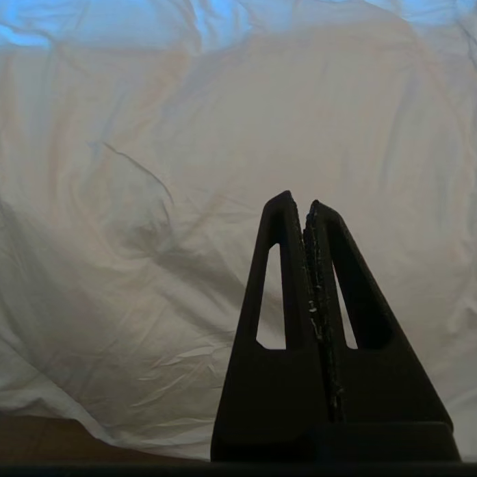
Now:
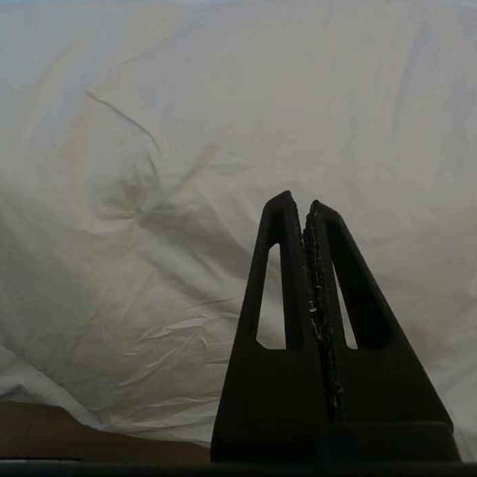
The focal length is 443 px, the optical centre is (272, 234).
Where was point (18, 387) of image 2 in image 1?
[38, 400]
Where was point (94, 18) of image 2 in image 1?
[109, 68]
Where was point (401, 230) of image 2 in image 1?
[387, 274]
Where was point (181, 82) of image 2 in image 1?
[191, 133]
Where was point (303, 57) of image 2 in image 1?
[301, 109]
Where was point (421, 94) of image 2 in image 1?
[407, 148]
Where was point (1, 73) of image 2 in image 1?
[27, 125]
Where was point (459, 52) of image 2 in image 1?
[442, 106]
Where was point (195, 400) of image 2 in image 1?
[200, 420]
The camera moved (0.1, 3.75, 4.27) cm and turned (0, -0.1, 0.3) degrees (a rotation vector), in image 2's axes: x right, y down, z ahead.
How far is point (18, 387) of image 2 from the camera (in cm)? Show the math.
Same point in image 1: (38, 400)
Lens distortion: small
With the camera's turn undone = (38, 400) rotated by (0, 0.1, -0.3) degrees = (40, 401)
Shift in x = 40 − 18 = 22 px
Pixels from centre = 40 − 272 = -232 px
Depth = (focal length × move right − pixels from centre × move ahead) / shift = (443 × 0.1 − (-232) × 4.27) / 22 = (44.3 − (-990.64)) / 22 = 1034.94 / 22 = 47.0 cm
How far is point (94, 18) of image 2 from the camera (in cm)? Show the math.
Same point in image 1: (109, 68)
Lens distortion: small
With the camera's turn undone = (109, 68) rotated by (0, 0.1, -0.3) degrees = (109, 69)
Shift in y = 69 − 18 = 51 px
Pixels from centre = 69 − 234 = -165 px
Depth = (focal length × move down − pixels from centre × move ahead) / shift = (443 × 3.75 − (-165) × 4.27) / 51 = (1661.25 − (-704.55)) / 51 = 2365.8 / 51 = 46.4 cm
